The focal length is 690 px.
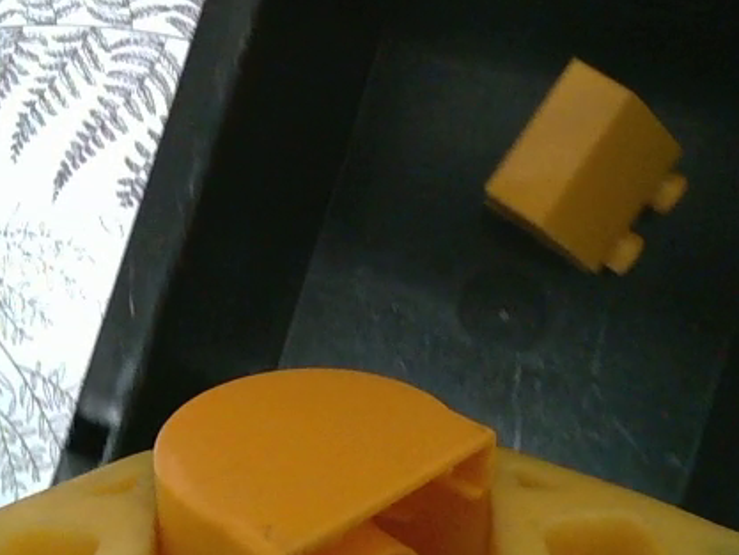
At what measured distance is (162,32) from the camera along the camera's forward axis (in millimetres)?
185

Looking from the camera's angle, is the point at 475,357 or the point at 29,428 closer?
the point at 475,357

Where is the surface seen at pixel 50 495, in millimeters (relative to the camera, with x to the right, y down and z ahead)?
(-36, 25, 77)

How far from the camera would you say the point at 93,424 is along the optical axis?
10.5cm

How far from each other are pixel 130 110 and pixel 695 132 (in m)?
0.145

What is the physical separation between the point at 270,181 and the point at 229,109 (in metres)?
0.030

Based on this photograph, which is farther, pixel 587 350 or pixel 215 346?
pixel 587 350

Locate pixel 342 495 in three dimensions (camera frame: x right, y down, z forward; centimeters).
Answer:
(-0.3, 2.1, 7.0)

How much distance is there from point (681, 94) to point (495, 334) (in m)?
0.070

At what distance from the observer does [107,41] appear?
0.616 feet

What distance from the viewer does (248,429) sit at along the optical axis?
3.14 inches

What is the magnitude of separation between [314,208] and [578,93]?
0.065 m

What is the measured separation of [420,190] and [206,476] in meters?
0.113

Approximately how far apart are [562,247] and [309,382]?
77mm

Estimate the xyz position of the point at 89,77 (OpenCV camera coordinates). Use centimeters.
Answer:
(-8.0, -5.7, 18.9)

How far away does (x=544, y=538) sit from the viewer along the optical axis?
0.072 meters

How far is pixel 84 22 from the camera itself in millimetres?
189

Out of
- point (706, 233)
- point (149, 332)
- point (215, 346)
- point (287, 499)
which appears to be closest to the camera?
point (287, 499)

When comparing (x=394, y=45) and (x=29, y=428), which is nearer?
(x=394, y=45)

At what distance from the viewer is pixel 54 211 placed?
191mm

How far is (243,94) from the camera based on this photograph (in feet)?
0.350

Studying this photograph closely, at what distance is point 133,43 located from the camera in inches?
7.34

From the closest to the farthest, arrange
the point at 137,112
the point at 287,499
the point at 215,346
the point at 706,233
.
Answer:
1. the point at 287,499
2. the point at 215,346
3. the point at 706,233
4. the point at 137,112
